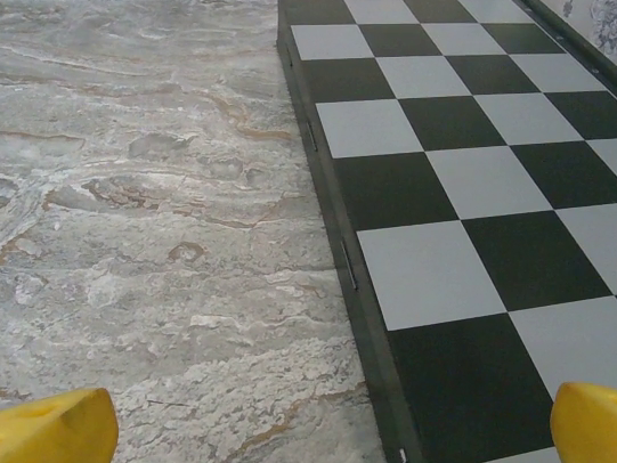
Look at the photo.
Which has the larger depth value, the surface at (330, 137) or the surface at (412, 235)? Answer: the surface at (330, 137)
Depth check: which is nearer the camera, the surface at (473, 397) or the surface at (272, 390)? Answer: That would be the surface at (473, 397).
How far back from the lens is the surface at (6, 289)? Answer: Maybe 183 mm.
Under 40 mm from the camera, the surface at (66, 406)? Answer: No.
